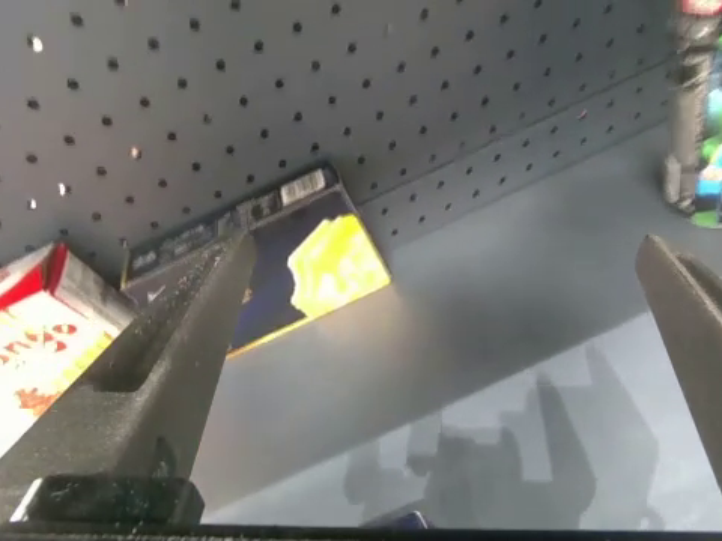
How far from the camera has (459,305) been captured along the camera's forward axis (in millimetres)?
361

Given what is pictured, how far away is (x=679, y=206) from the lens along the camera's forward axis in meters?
0.330

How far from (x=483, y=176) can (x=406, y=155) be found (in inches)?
2.80

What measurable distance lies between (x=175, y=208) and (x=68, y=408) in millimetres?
293

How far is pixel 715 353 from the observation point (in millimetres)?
85

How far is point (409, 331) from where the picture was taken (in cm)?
36.3

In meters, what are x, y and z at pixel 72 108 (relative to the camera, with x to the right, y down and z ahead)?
(-0.160, -0.090, 0.291)

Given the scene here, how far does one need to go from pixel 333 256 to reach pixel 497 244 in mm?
130

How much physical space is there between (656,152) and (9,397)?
0.519 m

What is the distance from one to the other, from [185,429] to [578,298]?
30.2 cm

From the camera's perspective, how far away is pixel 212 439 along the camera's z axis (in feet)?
1.190

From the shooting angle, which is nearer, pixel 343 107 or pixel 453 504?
pixel 453 504

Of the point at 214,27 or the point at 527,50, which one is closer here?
the point at 214,27

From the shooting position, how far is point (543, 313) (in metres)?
0.333

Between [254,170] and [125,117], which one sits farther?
[254,170]

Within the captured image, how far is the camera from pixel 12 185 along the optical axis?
12.29 inches

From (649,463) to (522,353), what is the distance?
3.80 inches

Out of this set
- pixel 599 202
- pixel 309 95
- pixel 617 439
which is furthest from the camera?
pixel 599 202

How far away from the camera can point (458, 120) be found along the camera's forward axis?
1.170ft

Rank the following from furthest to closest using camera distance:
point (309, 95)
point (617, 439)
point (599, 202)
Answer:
point (599, 202)
point (309, 95)
point (617, 439)

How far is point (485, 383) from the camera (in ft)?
1.037

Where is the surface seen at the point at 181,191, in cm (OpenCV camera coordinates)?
(-11.9, -5.3, 34.3)

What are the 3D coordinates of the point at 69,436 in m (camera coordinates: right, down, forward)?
(-0.040, 0.023, 0.072)
